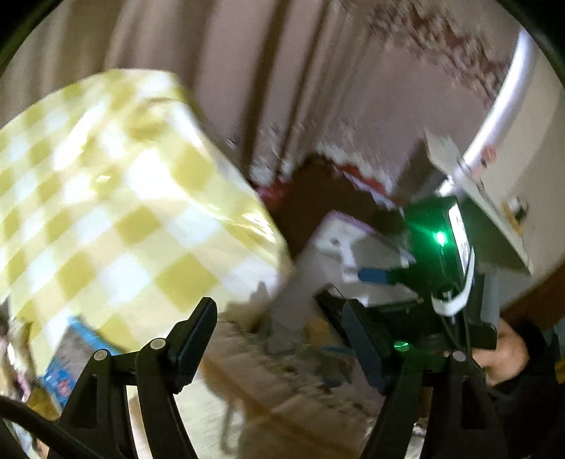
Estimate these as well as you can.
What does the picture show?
A wide-angle view past black gripper fingers shows a yellow and white cloth with colourful items on it, a curtain behind, and a hand holding a black device with a green light.
Which is closer: the point at [348, 250], the surface at [370, 186]?
the point at [348, 250]
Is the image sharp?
No, it's rather soft and blurry.
How far does the yellow checked cloth at [117, 205] lie from the point of view of this shot in m?
0.247 m
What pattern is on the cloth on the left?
It has a yellow and white checked pattern.
